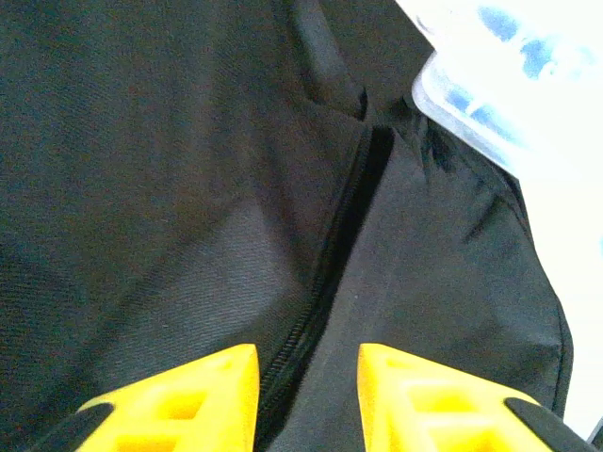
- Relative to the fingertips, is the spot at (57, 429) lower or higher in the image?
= lower
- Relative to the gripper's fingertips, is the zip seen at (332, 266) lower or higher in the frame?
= higher
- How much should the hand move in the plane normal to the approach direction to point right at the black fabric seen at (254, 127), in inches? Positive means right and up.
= (-0.8, 1.8)
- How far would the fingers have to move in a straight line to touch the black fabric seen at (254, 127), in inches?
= 3.5
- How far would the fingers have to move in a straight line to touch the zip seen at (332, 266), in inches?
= 2.3
